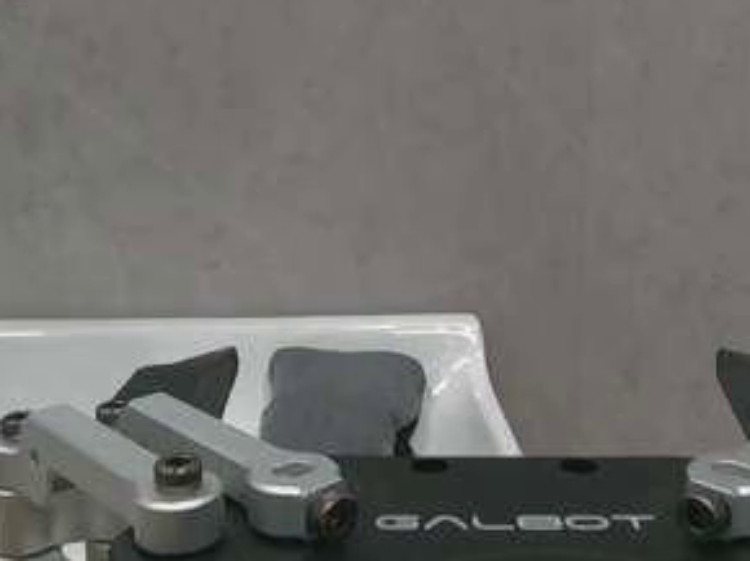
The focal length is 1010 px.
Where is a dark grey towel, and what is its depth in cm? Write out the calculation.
Position in the image: (334, 402)
Edges: (273, 400), (420, 405)
Apparent span = √((420 − 273)² + (405 − 400)²) = 147 px
True span ≈ 9.1 cm
Distance from the camera = focal length × true span ÷ apparent span = 1010 × 9.1 ÷ 147 = 62.5 cm
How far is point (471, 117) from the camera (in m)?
0.70
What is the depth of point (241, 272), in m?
0.69
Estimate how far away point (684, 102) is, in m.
0.72
